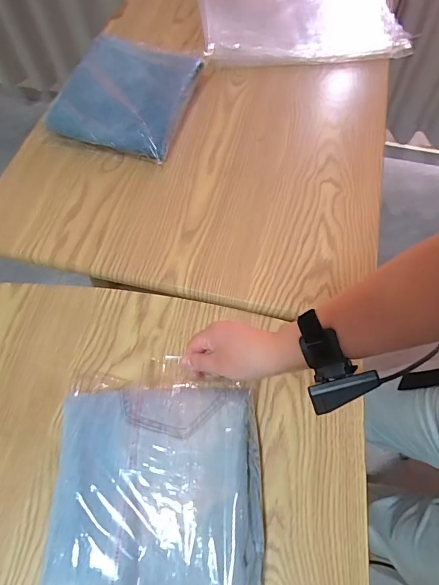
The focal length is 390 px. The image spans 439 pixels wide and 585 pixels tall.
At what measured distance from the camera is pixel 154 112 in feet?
2.067

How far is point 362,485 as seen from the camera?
43.0cm

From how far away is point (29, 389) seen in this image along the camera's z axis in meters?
0.471

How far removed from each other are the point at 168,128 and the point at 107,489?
0.515m

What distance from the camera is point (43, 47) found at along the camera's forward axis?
145.8 cm

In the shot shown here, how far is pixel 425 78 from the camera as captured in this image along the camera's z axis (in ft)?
4.280

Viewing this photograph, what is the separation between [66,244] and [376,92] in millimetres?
625

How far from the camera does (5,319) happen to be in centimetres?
50.7

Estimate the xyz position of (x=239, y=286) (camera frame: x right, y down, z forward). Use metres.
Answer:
(0.027, -0.009, 0.528)

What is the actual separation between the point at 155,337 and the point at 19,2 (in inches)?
56.71

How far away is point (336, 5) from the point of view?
33.51 inches

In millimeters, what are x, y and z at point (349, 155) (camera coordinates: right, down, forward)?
(219, -230, 651)

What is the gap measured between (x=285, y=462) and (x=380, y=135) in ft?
1.869

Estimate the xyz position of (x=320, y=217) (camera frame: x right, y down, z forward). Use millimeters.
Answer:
(152, -114, 587)

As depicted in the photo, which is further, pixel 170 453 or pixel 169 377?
pixel 169 377

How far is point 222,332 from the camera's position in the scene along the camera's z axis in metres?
0.428

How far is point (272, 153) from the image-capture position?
64.5 centimetres

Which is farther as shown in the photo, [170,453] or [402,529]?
[402,529]

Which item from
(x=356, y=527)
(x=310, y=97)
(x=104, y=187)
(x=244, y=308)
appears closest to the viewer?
(x=356, y=527)

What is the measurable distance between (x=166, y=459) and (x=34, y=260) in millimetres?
342

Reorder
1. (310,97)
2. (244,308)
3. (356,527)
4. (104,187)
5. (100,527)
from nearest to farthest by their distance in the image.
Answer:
(100,527) < (356,527) < (244,308) < (104,187) < (310,97)

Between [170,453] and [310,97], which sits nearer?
[170,453]

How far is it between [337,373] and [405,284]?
110mm
